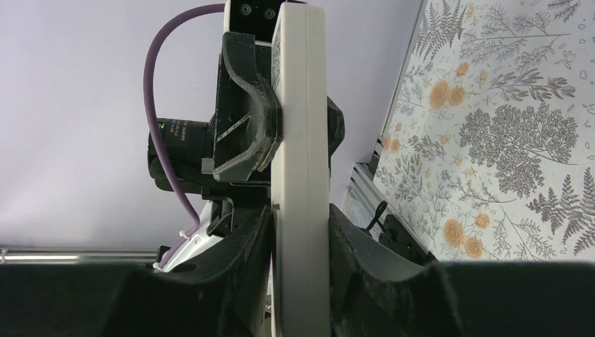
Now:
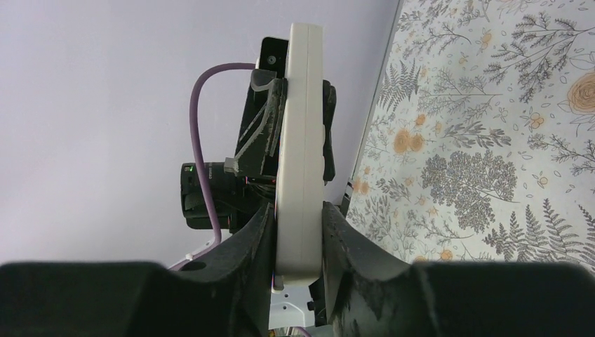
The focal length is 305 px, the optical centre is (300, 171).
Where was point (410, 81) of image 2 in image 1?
[453, 23]
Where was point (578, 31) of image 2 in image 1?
out of view
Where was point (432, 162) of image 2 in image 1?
[473, 118]
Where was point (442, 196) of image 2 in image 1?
[482, 156]
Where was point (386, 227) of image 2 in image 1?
[416, 188]
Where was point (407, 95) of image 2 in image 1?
[448, 40]
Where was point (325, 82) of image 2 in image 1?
moved
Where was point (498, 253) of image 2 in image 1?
[544, 221]
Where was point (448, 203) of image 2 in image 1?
[489, 164]
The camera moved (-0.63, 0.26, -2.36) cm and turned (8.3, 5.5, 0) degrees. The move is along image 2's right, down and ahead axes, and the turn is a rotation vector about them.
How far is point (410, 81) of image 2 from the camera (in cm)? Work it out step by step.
In image 1: (453, 23)
Lens distortion: small
Without the rotation = (453, 23) rotated by (-8.3, -5.5, 0) degrees = (411, 79)
Parallax in y = 79 - 81 = -2 px, too small to triangulate
Depth ~ 54.0 cm
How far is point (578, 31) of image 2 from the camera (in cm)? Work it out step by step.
In image 1: out of view, so can't triangulate
Depth ~ 30.2 cm
